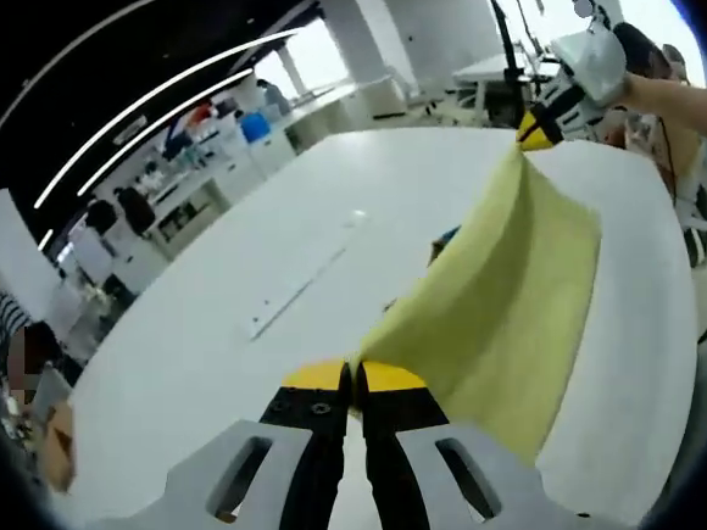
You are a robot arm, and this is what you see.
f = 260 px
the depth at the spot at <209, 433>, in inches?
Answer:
10 inches
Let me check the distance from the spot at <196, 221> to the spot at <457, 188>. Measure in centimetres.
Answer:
452 centimetres
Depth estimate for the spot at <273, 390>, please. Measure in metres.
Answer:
0.28 metres
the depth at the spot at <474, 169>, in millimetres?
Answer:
444 millimetres
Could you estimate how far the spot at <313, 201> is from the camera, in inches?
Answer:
23 inches
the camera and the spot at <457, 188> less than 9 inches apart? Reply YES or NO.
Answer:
NO
